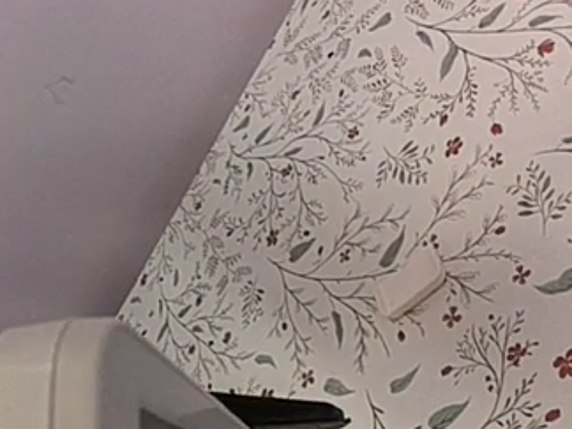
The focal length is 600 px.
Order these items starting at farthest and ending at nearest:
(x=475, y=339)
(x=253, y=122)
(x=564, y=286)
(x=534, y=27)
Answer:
1. (x=253, y=122)
2. (x=534, y=27)
3. (x=475, y=339)
4. (x=564, y=286)

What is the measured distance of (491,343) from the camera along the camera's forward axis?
1.158ft

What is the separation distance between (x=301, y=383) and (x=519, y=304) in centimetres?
18.9

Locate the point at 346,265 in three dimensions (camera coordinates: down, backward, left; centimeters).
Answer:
(4.1, -48.6, -4.9)

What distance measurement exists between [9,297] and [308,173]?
0.449 metres

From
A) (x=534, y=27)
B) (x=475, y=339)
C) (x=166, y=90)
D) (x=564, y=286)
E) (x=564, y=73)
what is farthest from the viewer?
(x=166, y=90)

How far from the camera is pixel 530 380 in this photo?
0.321 m

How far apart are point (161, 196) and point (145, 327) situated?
0.198m

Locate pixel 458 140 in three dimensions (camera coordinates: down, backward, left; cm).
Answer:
(-5.6, -44.9, -13.3)

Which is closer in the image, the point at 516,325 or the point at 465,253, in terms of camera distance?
the point at 516,325

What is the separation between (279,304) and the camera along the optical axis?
1.728 feet

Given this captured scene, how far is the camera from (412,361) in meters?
0.393

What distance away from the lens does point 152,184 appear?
0.803 m

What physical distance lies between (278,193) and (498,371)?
323 mm

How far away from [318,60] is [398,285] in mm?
328

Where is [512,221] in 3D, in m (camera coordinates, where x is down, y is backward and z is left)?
(0.005, -0.380, -0.150)

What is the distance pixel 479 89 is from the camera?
45.5 cm

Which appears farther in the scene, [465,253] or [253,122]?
[253,122]

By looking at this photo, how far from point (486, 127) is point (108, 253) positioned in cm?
54.8

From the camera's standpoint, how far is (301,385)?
46.2 cm

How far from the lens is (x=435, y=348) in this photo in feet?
1.259

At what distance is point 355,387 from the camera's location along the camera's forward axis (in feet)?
1.373

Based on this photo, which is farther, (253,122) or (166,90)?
(166,90)
